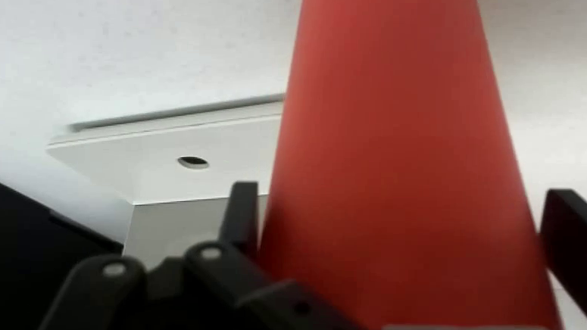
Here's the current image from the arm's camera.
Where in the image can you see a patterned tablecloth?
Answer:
Not found.
